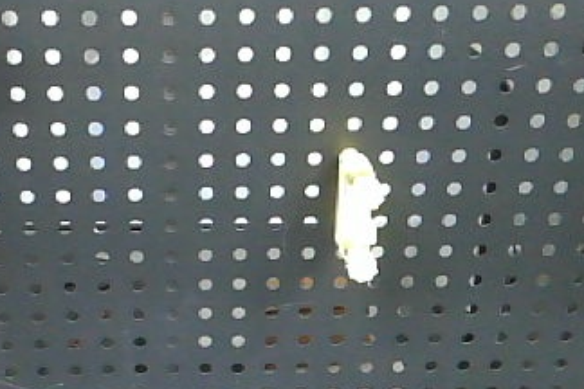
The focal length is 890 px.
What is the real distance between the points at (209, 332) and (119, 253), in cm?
6.0
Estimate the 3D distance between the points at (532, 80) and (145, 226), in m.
0.178
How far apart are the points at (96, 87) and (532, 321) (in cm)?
23.7
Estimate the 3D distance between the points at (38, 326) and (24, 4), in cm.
15.1
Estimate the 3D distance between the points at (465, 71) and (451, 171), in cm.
4.5
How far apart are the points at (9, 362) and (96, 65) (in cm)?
15.4
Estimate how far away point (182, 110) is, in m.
0.375
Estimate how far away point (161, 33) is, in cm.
36.1
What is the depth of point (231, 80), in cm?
36.9
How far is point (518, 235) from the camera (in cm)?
40.9
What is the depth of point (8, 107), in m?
0.370
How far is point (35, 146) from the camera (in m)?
0.379
